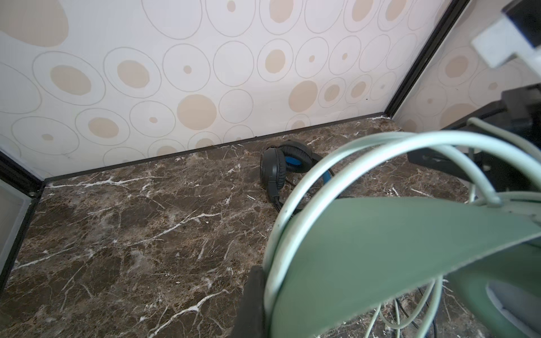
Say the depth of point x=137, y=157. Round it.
55 cm.
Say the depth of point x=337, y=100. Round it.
68 cm.
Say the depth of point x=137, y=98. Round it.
45 cm.
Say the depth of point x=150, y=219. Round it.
44 cm.
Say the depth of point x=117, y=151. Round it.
52 cm.
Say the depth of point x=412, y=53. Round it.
64 cm.
